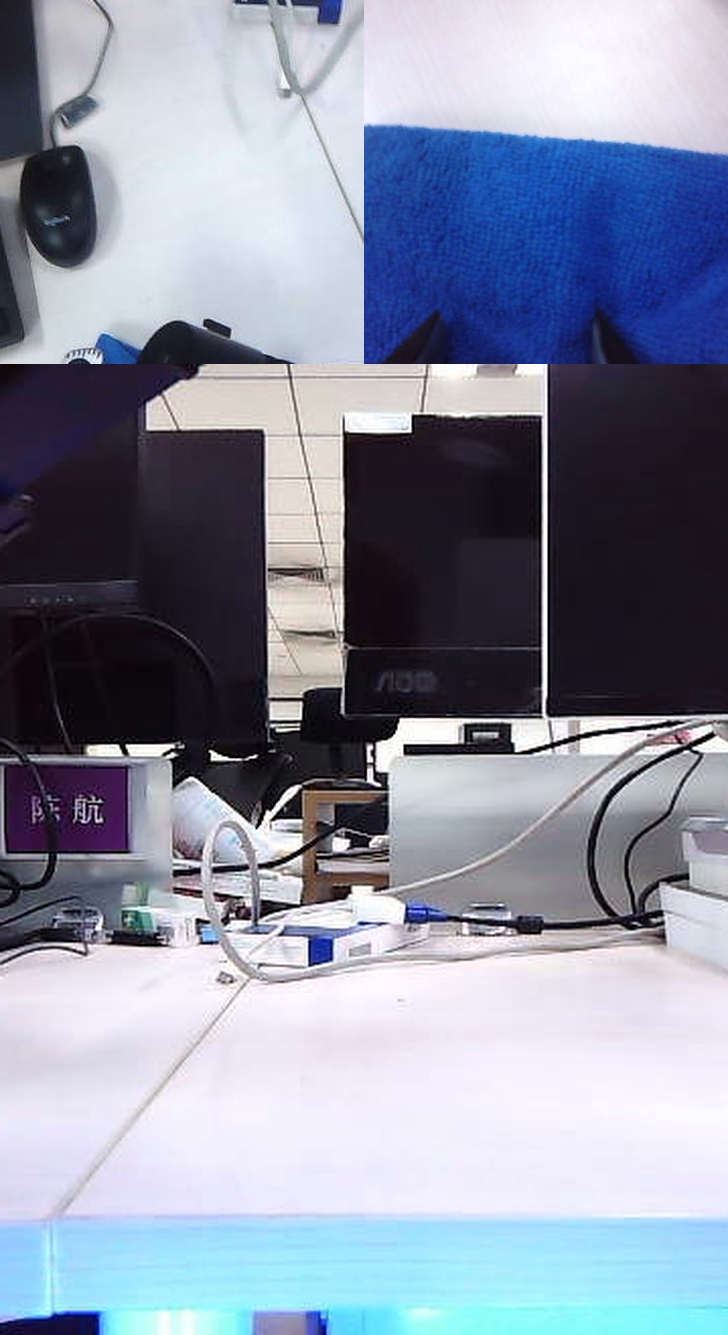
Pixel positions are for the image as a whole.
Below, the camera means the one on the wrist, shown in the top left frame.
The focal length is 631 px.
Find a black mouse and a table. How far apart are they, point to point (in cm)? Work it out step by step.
Black mouse: pixel (57, 205), depth ≈ 51.2 cm
Table: pixel (208, 215), depth ≈ 52.8 cm
Difference across the image ≈ 12.3 cm
Depth difference = 52.8 − 51.2 = 1.6 cm
Distance = √(difference across the image² + depth difference²) = √(12.3² + 1.6²) = 12.4 cm
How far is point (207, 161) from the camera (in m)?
0.55
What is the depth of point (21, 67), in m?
0.60
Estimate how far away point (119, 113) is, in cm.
57.9
